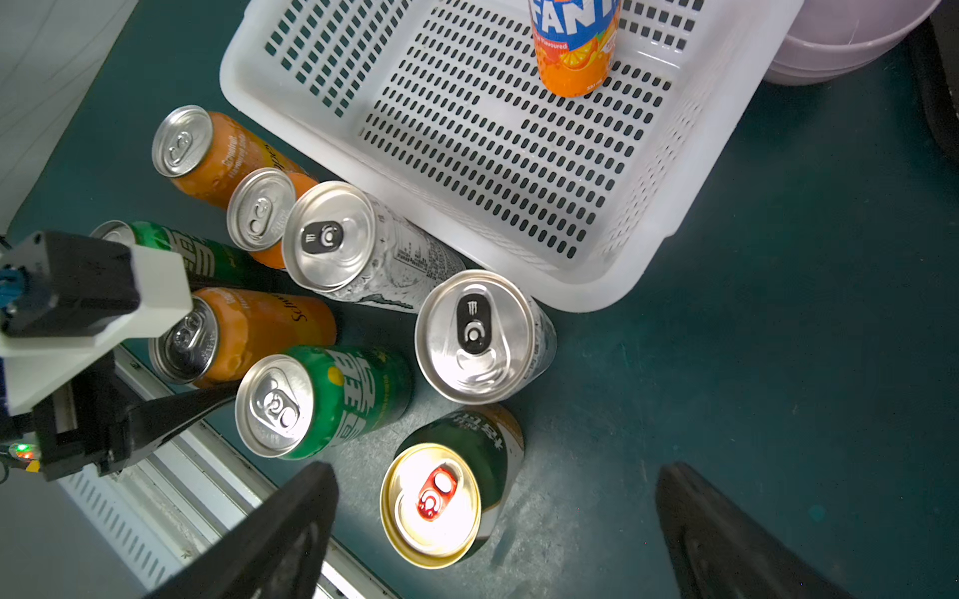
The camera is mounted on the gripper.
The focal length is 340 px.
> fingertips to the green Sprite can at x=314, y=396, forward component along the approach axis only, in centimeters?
About 8.4 cm.
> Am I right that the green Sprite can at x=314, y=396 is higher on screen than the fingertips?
Yes.
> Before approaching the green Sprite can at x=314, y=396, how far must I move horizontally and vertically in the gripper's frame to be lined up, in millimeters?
It's 101 mm left and 47 mm down.
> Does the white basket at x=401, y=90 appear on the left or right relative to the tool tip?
My answer: left.
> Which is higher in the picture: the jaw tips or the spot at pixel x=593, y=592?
In the picture, the jaw tips appear higher than the spot at pixel x=593, y=592.
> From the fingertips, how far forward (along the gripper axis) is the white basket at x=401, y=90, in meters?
0.335 m ahead.
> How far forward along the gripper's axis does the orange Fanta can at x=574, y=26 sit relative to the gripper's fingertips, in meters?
Approx. 0.219 m.
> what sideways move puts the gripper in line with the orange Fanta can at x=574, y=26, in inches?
Close to 2.2 in right.
